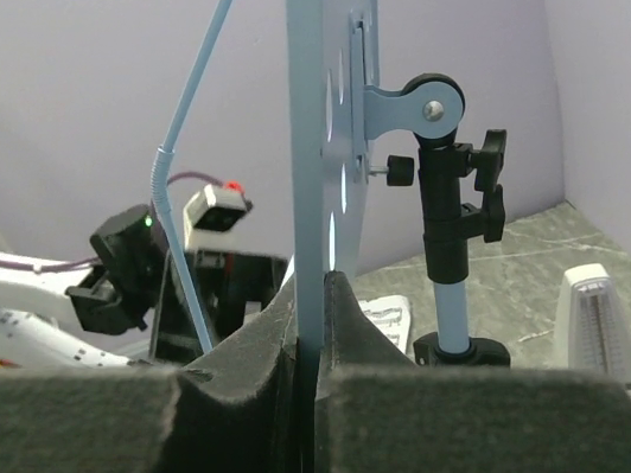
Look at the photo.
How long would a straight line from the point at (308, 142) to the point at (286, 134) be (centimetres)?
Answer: roughly 77.4 centimetres
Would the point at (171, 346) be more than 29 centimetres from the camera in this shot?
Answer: yes
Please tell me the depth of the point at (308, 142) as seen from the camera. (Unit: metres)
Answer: roughly 0.103 metres
